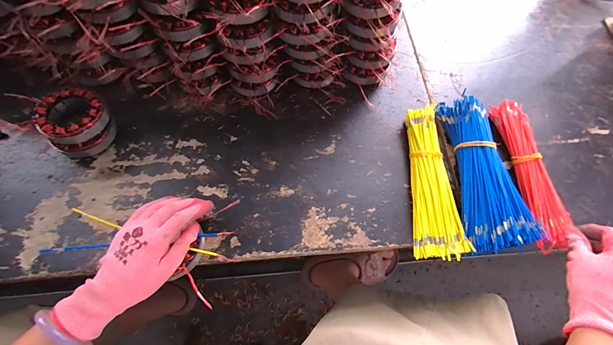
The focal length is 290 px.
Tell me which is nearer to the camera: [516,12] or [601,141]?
[601,141]

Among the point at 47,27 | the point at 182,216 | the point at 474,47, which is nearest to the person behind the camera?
the point at 182,216

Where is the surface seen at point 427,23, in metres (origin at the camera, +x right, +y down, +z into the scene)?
(0.255, -0.312, 0.605)

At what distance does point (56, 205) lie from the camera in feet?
1.370

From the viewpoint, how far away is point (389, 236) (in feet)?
1.369

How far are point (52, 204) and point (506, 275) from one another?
46.13 inches

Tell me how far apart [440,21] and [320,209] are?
493 mm

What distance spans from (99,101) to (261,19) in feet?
0.885

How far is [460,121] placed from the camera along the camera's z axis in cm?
46.2

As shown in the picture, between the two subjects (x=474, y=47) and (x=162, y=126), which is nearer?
(x=162, y=126)

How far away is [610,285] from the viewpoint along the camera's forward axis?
309 mm

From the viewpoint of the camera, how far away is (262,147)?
0.476 meters

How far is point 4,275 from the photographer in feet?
1.225

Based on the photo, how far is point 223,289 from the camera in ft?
2.977

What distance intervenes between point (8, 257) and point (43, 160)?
0.475 ft

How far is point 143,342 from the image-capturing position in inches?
32.17

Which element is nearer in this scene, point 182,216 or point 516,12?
point 182,216

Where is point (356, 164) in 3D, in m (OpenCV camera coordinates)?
(0.080, -0.013, 0.466)

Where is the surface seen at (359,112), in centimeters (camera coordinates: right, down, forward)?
(9.3, -10.6, 50.8)

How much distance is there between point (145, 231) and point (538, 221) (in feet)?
1.748

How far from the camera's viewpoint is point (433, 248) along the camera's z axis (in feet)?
1.301

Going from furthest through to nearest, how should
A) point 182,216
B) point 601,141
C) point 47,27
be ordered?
point 601,141 → point 47,27 → point 182,216

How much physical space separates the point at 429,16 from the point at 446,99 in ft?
0.710
